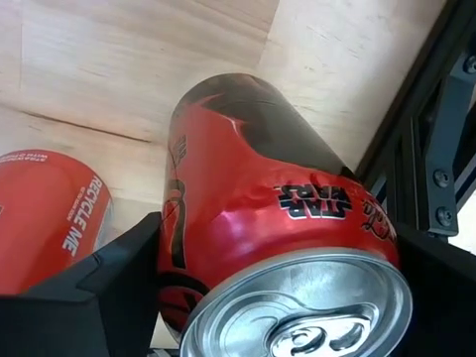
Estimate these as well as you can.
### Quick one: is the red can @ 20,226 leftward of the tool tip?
Yes

